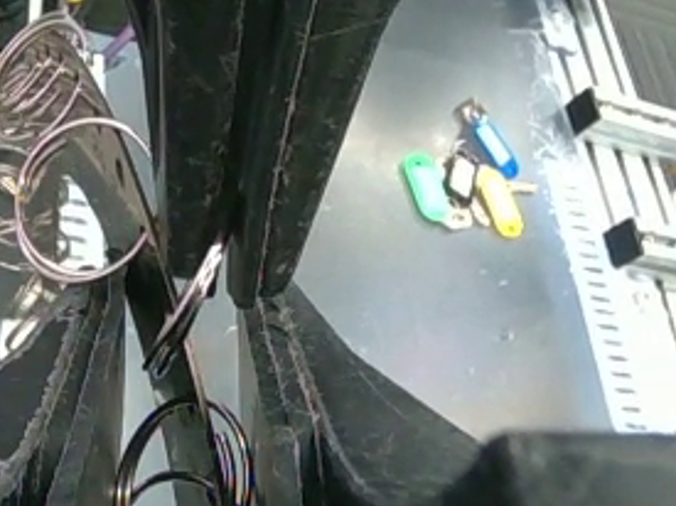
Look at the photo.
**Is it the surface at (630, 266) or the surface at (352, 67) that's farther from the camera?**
the surface at (630, 266)

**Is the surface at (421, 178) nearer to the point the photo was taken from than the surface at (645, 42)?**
yep

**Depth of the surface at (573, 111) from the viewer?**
76.0 cm

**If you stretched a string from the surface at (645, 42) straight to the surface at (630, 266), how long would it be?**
199.9 cm

